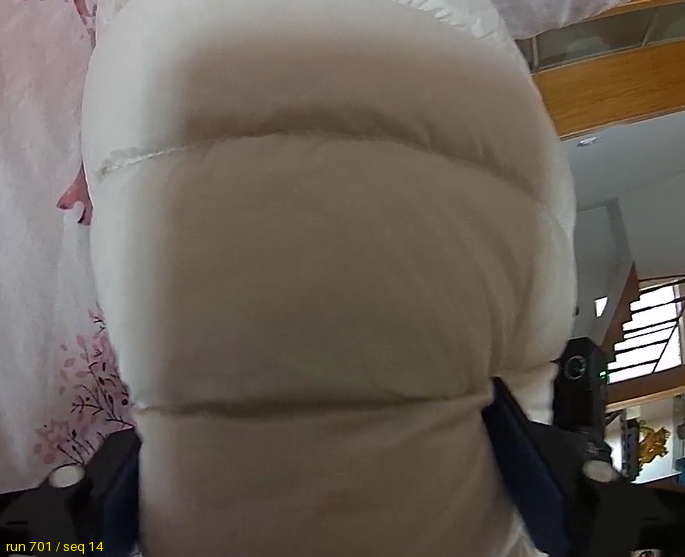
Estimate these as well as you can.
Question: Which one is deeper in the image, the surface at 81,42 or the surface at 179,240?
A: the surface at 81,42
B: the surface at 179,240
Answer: A: the surface at 81,42

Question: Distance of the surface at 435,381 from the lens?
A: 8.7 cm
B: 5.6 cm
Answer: A: 8.7 cm

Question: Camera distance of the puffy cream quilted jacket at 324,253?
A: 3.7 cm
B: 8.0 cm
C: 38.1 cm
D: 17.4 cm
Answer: B: 8.0 cm

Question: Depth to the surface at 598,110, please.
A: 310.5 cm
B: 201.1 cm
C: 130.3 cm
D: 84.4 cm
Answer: C: 130.3 cm

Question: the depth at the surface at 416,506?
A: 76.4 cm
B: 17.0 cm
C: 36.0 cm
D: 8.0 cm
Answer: D: 8.0 cm

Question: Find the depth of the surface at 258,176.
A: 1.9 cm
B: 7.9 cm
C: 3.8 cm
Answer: B: 7.9 cm

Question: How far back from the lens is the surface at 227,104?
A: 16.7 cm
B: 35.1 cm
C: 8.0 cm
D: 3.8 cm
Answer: C: 8.0 cm

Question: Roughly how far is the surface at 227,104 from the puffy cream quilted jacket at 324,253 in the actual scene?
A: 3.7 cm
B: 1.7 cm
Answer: A: 3.7 cm

